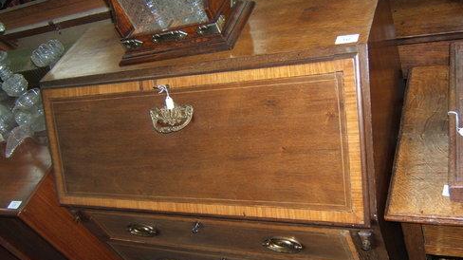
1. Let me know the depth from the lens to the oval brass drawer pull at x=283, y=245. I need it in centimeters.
~164 cm
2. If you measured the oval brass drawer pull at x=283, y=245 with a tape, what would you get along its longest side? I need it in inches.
~4 in
